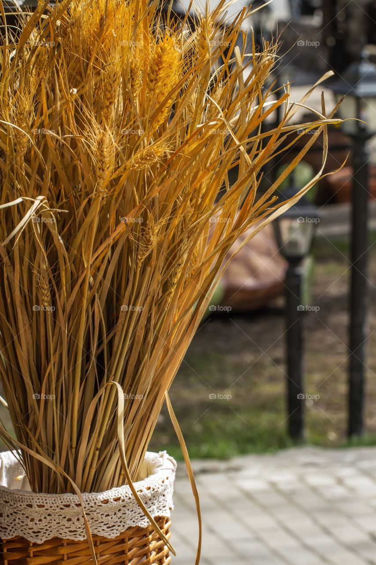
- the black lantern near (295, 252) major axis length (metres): 0.98
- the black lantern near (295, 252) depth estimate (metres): 3.97
